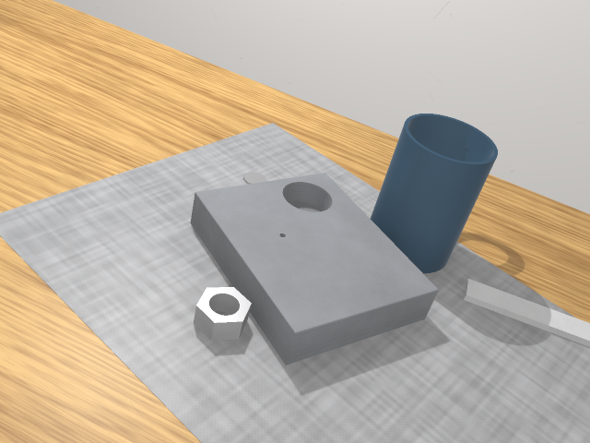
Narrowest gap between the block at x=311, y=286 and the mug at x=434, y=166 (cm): 0.8
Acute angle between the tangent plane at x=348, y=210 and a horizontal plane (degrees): 0
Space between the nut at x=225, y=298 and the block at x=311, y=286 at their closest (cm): 0.6
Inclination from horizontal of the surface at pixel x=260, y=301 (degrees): 90
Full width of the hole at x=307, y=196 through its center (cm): 4.1
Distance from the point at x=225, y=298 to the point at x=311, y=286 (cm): 5.8
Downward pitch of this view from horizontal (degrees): 36
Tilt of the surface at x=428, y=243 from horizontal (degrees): 90
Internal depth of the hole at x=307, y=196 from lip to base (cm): 2.0
